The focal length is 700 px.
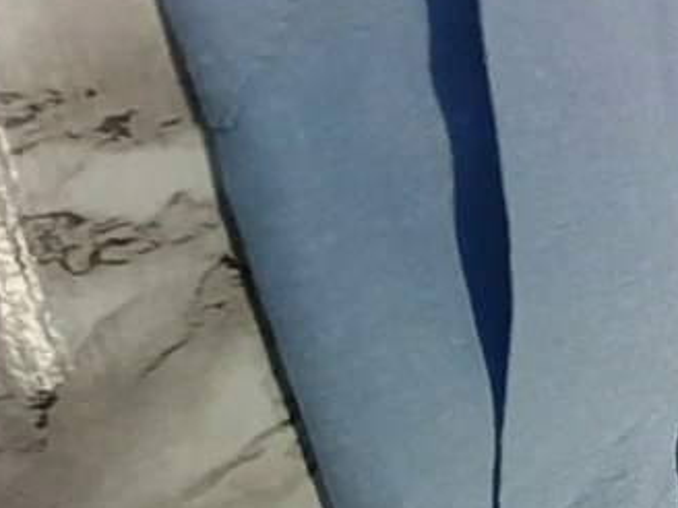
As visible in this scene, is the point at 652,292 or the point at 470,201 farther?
the point at 652,292

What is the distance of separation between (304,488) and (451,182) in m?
0.056

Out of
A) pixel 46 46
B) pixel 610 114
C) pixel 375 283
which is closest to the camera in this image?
pixel 46 46

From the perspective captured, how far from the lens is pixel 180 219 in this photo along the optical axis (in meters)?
0.092

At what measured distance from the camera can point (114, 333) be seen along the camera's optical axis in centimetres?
8.8

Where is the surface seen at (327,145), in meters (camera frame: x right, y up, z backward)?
(-0.002, 0.016, -0.100)

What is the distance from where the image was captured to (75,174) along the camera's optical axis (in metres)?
0.084

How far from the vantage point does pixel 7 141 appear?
0.078 m

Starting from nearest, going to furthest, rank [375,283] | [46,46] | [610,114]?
[46,46]
[375,283]
[610,114]

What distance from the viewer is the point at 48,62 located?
0.264 feet

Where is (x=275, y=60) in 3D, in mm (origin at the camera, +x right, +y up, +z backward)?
(-9, 26, -93)

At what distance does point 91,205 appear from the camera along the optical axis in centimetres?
8.5

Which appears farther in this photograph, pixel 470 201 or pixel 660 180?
pixel 660 180

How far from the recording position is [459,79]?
115 millimetres

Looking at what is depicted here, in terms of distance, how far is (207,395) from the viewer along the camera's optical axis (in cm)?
9.6

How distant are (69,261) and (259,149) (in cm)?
2.9

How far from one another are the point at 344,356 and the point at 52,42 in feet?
0.202

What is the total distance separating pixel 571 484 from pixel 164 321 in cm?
10.2

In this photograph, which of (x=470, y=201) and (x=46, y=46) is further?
(x=470, y=201)

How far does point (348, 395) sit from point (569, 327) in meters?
0.058

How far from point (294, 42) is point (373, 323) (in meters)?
0.044

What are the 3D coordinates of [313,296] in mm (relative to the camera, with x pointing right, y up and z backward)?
(-4, -6, -101)

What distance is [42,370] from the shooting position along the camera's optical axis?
83mm
